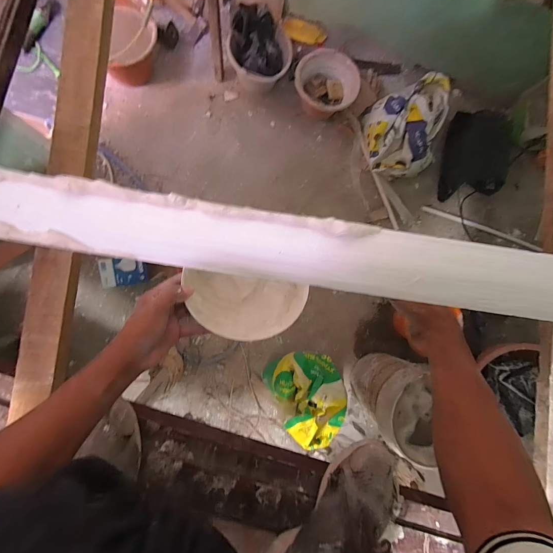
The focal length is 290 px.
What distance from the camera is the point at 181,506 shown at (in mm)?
472

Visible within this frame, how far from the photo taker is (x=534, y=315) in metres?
0.318

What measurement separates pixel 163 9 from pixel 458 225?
1.641 metres

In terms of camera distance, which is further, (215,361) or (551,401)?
(215,361)

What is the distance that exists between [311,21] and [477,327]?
5.139ft

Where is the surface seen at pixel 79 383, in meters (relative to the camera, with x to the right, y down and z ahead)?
(-0.231, 0.124, 0.341)

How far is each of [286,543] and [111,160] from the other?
1358 millimetres

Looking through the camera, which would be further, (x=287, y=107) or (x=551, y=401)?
(x=287, y=107)

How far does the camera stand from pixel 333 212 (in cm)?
130.9

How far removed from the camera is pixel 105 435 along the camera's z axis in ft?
1.407

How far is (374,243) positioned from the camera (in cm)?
29.8

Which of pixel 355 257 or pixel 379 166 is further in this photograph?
pixel 379 166

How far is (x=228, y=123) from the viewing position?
1266 mm

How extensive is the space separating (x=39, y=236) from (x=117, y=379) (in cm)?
19.1

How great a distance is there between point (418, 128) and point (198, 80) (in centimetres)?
93.7

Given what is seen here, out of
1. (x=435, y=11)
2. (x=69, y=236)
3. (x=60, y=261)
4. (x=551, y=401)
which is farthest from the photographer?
(x=435, y=11)

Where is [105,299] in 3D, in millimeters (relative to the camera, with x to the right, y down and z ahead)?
(-699, 93, 1184)

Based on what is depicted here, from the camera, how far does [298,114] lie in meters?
1.292

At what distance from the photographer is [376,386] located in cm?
104.6

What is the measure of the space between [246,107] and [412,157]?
734 mm

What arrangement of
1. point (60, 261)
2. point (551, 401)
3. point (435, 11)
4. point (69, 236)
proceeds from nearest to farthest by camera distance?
point (69, 236)
point (60, 261)
point (551, 401)
point (435, 11)

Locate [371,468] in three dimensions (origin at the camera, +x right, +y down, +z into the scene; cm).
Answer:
(15.4, 30.9, 47.6)

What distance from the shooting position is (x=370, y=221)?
1.322m
